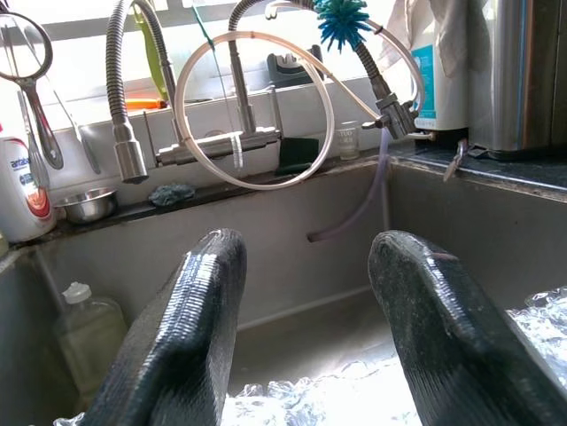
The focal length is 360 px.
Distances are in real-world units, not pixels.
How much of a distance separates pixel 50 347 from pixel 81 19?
0.445 m

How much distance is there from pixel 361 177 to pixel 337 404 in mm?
490

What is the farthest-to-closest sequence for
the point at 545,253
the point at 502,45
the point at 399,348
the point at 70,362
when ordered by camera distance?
the point at 70,362, the point at 502,45, the point at 545,253, the point at 399,348

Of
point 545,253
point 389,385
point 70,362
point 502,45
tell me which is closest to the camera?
point 389,385

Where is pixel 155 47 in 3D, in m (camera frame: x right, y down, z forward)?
(-0.182, -0.231, 0.487)

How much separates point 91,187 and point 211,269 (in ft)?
1.765

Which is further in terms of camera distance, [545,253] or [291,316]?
[291,316]

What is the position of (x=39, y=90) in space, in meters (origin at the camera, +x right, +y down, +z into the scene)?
(-0.345, -0.173, 0.488)

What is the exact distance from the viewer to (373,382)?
0.385 feet

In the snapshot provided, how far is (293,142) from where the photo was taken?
0.588 meters

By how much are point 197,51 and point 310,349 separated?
0.457 metres

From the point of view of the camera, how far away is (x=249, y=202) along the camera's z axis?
1.772 feet

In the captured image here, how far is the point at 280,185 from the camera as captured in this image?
526 mm

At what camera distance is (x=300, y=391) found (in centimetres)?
12.1

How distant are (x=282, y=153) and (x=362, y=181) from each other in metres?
0.141

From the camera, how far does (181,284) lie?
65 mm

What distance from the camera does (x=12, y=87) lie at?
1.565 ft

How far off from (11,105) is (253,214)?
0.364 m

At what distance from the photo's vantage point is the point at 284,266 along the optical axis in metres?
0.579

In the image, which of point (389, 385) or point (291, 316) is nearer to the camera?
point (389, 385)

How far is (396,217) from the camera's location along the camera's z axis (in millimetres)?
574

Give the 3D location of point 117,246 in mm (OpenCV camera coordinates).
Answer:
(-243, 47, 504)
